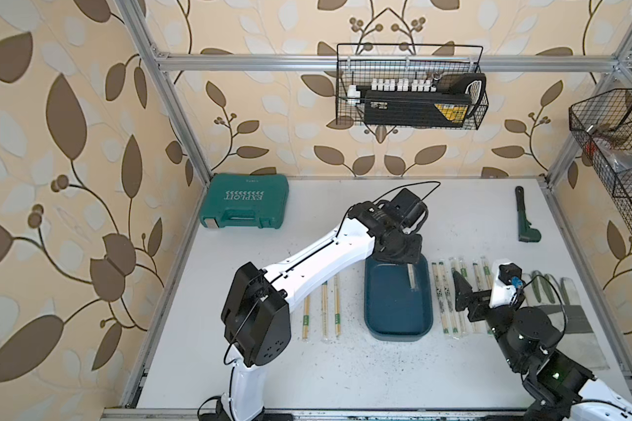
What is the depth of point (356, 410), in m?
0.79
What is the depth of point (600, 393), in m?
0.55
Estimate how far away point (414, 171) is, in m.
1.24
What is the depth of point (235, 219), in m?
1.10
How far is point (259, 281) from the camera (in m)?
0.51
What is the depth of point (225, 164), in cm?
123.5
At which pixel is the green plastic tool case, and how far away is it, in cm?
(258, 201), 111.0 cm
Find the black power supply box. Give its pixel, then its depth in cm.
(383, 108), 85.0 cm
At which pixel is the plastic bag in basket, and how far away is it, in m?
(620, 158), 0.746 m
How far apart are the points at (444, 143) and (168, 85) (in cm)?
82.0
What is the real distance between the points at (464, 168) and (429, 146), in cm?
16.6
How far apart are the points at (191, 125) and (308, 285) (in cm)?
82.0
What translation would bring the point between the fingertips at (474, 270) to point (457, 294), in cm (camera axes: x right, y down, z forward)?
-4.6, 4.4, -3.2
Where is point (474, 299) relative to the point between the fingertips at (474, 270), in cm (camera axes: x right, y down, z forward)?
-2.5, 4.2, -8.1
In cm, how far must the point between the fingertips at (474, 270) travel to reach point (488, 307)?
10.3
